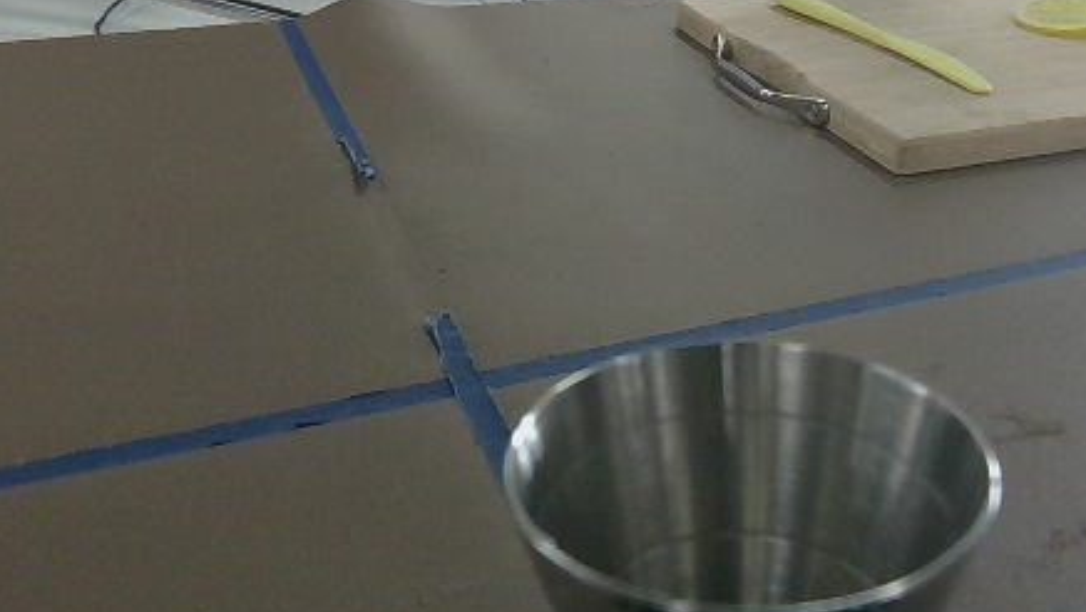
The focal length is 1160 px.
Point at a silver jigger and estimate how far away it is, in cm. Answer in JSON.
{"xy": [751, 518], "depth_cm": 19.9}
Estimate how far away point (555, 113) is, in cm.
55.6
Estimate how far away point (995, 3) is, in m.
0.692
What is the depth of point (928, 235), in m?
0.448
